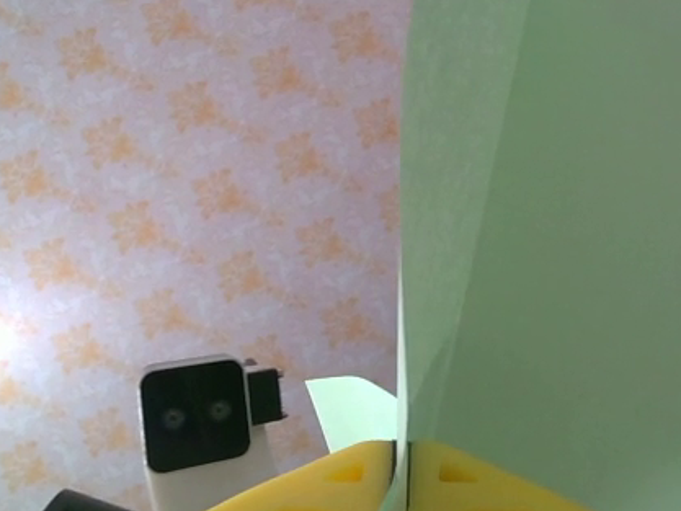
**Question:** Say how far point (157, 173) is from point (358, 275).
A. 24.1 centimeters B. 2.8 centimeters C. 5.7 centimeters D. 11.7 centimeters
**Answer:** A.

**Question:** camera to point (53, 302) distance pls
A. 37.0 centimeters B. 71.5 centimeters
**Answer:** B.

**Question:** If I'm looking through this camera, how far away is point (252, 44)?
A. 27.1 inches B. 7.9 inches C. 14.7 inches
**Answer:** A.

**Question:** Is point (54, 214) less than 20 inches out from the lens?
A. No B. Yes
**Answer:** A.

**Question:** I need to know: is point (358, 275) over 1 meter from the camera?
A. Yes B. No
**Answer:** B.

